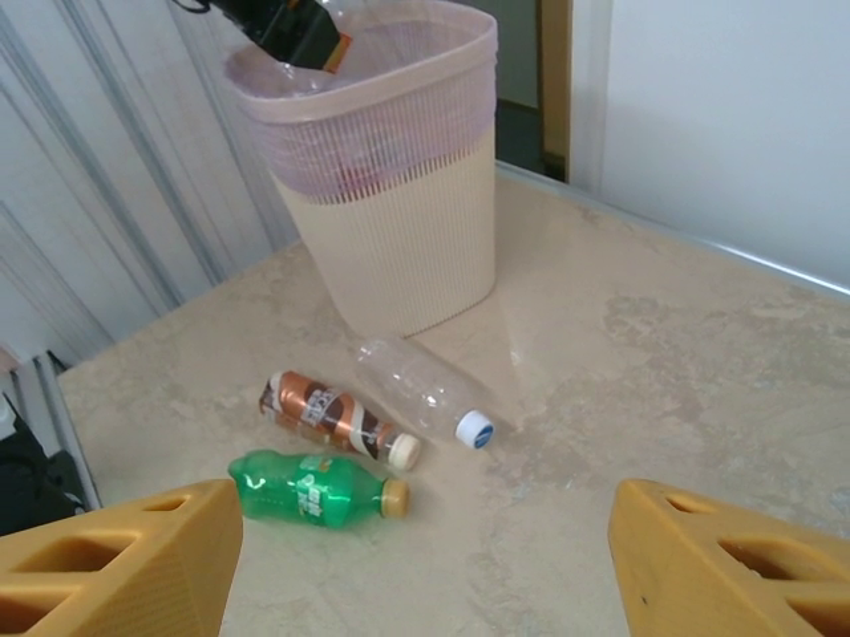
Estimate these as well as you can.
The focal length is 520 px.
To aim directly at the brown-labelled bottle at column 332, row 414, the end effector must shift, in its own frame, down.
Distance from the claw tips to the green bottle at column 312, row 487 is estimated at 0.364 m.
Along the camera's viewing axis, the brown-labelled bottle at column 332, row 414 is 0.492 m out.
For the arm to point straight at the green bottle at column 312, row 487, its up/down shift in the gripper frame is 0.248 m down.
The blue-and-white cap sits 0.377 m from the gripper's fingertips.
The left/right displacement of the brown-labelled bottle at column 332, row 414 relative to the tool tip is 0.089 m left.
